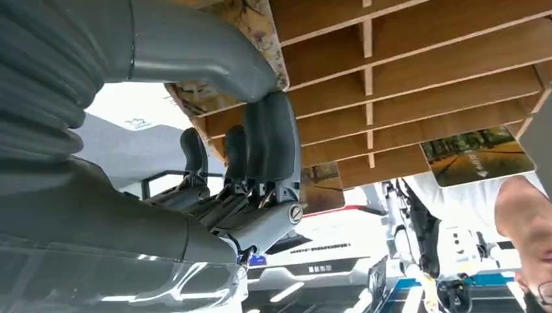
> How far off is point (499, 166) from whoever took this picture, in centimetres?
about 17.9cm
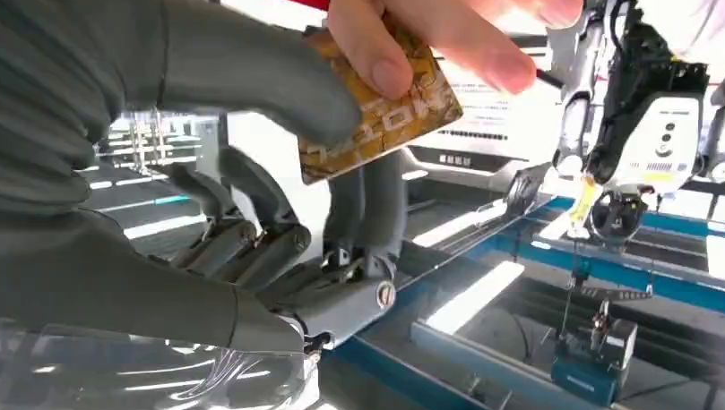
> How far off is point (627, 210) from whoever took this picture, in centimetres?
about 168.8cm
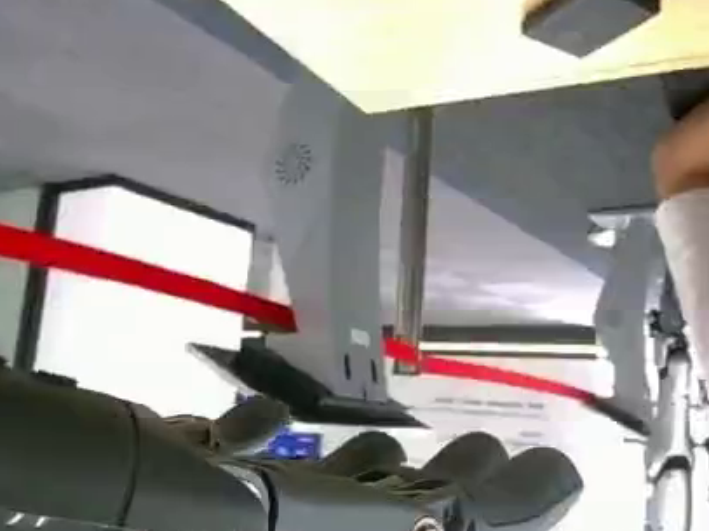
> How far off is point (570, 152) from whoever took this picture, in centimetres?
about 287.8cm
